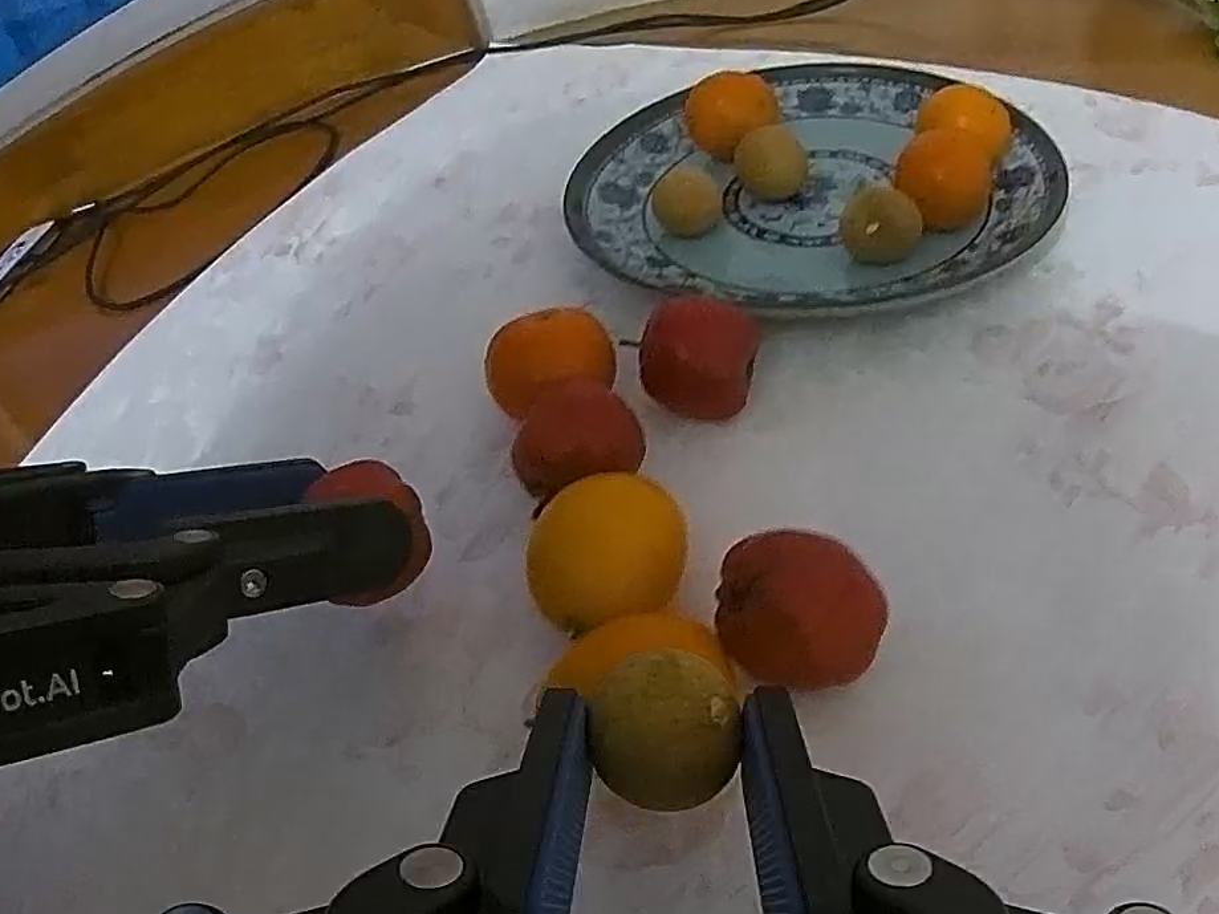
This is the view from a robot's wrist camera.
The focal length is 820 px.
the location of the small red apple at 702,344 relative to the plate at 775,260, in camera left/right, up/down, forward/back: 26 mm to the left, 38 mm down and 50 mm back
The position of the small red apple at 702,344, relative to the small brownish-green fruit at 878,224 in the camera's left/right, up/down and forward/back directions, is 54 mm to the left, 43 mm down and 26 mm back.
